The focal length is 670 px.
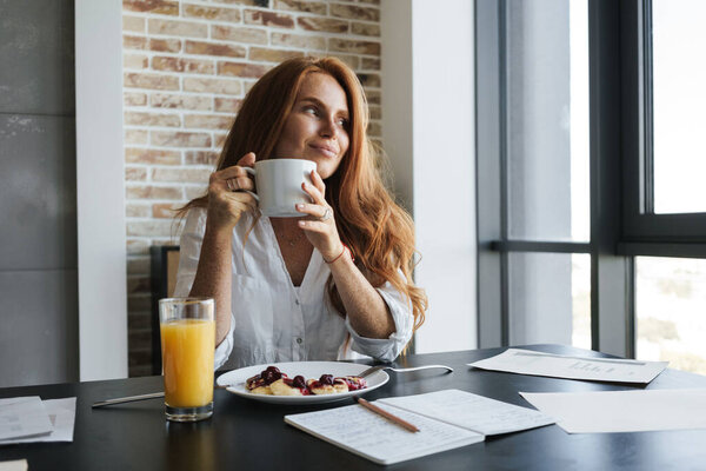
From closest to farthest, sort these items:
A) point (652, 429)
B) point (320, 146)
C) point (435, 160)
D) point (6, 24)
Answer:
1. point (652, 429)
2. point (320, 146)
3. point (6, 24)
4. point (435, 160)

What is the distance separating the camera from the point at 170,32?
277cm

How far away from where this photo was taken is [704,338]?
6.55ft

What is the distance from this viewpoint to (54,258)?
2482mm

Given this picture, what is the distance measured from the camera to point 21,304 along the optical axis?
8.02ft

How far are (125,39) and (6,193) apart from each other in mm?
773

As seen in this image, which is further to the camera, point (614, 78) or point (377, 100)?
point (377, 100)

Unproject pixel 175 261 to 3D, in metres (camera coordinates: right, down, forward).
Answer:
(-0.64, 0.10, 2.42)

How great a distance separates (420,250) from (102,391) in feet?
6.48

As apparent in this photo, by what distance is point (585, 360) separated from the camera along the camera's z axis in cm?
125

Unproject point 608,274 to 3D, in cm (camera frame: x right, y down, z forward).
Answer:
(88, 14, 231)

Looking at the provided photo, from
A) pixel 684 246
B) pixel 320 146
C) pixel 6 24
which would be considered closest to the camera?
pixel 320 146

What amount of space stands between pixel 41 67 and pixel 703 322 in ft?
7.85

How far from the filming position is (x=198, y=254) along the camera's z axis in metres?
1.56

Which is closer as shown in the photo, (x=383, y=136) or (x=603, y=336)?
(x=603, y=336)

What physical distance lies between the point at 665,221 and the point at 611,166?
280 millimetres

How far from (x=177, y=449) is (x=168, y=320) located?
195 millimetres

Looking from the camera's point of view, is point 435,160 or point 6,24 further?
point 435,160

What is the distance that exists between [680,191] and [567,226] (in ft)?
1.79

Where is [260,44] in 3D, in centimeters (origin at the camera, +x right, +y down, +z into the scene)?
(-40, -83, 293)

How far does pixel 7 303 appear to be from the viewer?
243 centimetres

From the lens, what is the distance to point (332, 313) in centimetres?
158

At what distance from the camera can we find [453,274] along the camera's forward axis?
2945 millimetres
